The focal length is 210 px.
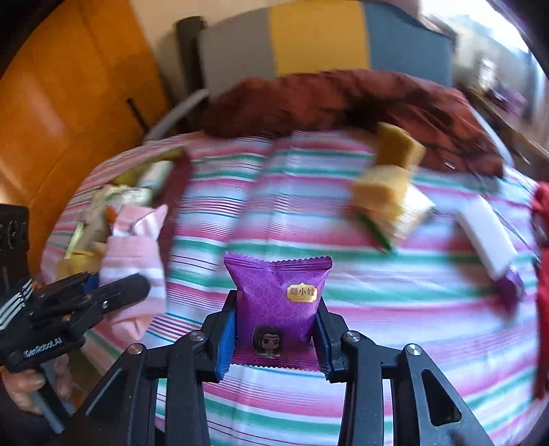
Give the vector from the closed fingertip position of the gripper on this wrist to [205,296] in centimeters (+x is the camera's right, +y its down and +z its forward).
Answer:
(-7.8, 2.6, 9.7)

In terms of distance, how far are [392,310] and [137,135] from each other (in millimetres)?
1451

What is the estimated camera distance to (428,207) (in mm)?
212

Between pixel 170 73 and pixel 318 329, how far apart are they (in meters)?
1.588

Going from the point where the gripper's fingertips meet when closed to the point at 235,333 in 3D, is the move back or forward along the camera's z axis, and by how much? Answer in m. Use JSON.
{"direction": "back", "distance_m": 0.035}

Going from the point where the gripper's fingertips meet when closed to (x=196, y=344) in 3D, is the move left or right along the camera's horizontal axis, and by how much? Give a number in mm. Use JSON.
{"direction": "left", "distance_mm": 30}

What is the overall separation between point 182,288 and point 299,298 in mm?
191

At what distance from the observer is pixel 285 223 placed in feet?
0.835

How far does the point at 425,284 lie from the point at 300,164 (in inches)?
9.48

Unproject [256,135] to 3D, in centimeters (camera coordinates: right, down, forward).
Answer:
(-3.3, -20.5, 37.4)

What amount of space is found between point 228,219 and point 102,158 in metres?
1.123

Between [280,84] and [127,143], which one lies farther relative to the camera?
[127,143]

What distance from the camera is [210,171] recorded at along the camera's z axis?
34.4 cm

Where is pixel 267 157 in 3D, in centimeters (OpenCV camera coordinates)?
(-1.0, -14.1, 34.0)

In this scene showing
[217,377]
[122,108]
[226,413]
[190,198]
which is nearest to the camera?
[217,377]

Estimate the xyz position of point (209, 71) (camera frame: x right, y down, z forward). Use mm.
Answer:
(-278, -741, 666)

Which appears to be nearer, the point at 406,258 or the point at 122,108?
the point at 406,258

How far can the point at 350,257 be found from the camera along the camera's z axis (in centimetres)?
21.7

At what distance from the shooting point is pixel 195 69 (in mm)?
778

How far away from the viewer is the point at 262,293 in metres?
0.093

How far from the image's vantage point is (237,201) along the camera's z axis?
29.7cm

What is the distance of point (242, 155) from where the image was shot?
1.153 feet

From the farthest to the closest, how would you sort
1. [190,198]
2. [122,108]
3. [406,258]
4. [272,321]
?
[122,108] > [190,198] > [406,258] > [272,321]

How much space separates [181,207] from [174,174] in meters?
0.078

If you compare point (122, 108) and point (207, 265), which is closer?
point (207, 265)

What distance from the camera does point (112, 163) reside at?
0.571 metres

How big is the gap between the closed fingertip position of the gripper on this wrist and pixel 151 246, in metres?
0.101
